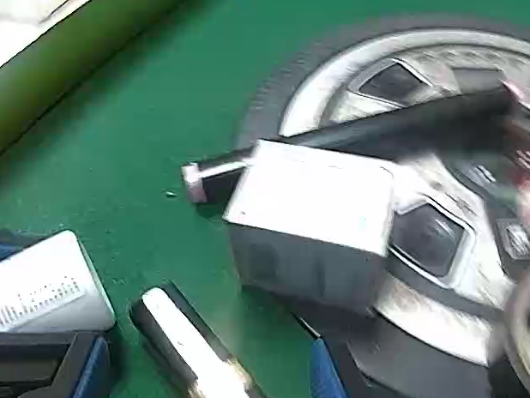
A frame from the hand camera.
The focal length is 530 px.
narrower than 0.06 metres, the grey box located at column 308, row 216?
Options: No | Yes
Yes
Depth to the grey box located at column 308, row 216, please.
Options: 0.254 metres | 0.140 metres
0.140 metres
